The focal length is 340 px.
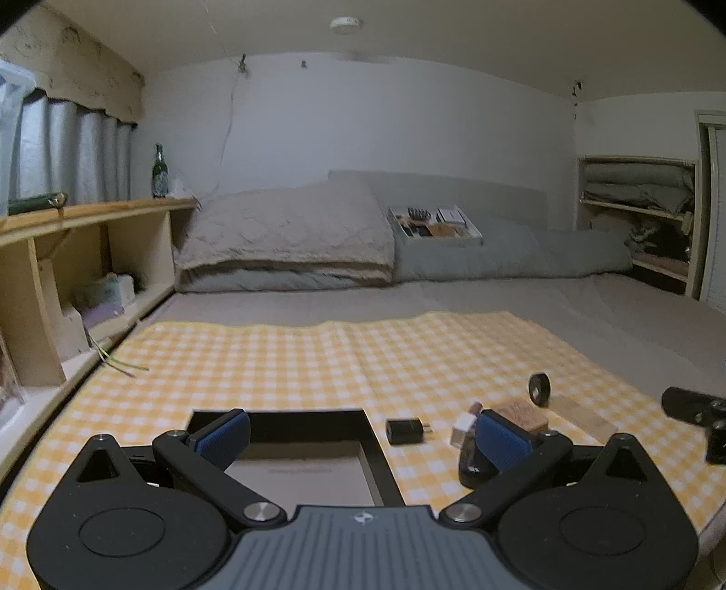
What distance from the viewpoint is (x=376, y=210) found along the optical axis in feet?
3.85

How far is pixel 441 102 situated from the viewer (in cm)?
139.5

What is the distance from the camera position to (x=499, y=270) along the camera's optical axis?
1281 mm

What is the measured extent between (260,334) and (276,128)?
38.76 inches

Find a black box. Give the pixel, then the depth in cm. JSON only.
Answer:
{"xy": [290, 422], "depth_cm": 36.6}

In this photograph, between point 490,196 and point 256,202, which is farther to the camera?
point 490,196

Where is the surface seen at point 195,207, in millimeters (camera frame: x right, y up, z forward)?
(-690, 376, 1270)

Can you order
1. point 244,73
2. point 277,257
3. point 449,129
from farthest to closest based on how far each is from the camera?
1. point 449,129
2. point 244,73
3. point 277,257

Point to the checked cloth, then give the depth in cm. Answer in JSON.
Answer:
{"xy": [318, 355], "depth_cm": 66.9}

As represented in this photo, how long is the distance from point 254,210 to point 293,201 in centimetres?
13.9

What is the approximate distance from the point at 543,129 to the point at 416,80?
74.7cm

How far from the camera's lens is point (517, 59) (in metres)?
1.17

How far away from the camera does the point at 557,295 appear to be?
1.08m

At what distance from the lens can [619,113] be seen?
1.22m

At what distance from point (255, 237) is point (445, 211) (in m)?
0.81

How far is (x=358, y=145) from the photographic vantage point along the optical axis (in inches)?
54.70

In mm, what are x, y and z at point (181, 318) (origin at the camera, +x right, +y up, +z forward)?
(-471, -51, 798)

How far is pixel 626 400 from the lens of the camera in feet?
1.50

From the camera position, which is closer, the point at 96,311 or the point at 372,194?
the point at 96,311
